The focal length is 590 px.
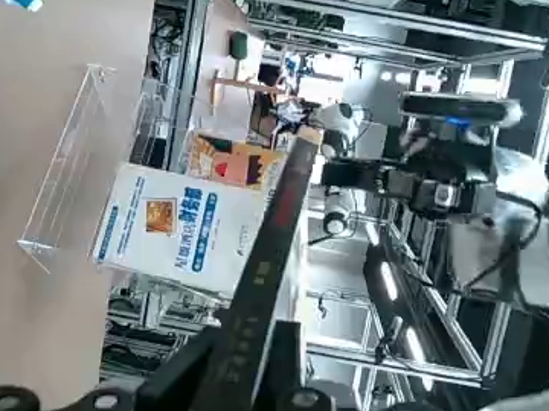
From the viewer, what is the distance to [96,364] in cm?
139.3

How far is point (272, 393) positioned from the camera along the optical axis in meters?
0.12

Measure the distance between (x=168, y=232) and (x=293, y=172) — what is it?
749 millimetres

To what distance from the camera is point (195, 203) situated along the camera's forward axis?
0.97m

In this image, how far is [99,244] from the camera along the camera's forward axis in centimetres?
90.8

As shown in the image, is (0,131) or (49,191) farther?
(49,191)

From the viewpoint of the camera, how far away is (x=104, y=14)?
99.4 centimetres

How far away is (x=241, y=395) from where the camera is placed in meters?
0.12

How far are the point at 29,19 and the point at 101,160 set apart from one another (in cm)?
42.6

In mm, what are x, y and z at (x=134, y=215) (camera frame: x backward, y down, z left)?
(-938, 14, 220)

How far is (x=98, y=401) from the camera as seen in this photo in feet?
0.36

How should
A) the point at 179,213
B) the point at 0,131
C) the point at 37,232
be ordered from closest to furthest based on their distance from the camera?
1. the point at 0,131
2. the point at 37,232
3. the point at 179,213

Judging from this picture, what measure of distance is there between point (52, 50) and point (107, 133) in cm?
33.2

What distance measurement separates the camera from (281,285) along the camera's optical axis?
15.4cm

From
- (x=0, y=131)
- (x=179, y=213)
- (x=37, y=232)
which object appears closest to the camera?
(x=0, y=131)

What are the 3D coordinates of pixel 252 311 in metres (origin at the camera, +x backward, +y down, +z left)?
(-0.141, 0.025, 0.005)

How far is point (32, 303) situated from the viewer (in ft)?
3.09

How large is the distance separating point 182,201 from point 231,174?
116 mm

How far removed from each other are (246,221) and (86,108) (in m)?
0.33

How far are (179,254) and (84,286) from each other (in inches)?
13.54

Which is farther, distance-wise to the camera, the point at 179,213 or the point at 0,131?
the point at 179,213

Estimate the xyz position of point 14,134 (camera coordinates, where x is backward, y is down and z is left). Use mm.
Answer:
(-760, -92, 336)

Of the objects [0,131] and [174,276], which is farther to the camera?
[174,276]
